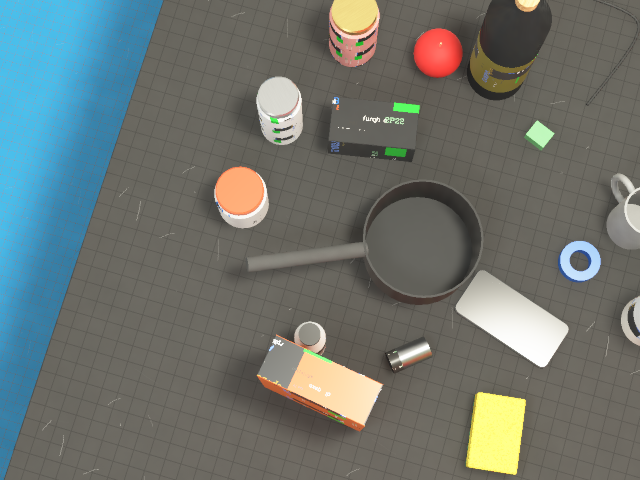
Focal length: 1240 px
the spot at (x=370, y=31) z distance from camera (metres) = 1.77
the jar at (x=241, y=197) distance to camera (metres) = 1.76
viewer distance to the spot at (x=419, y=267) (metres) = 1.84
the block at (x=539, y=135) distance from viewpoint (metres) = 1.86
the battery at (x=408, y=355) z-depth (metres) = 1.78
the pot at (x=406, y=243) distance from viewpoint (metres) = 1.84
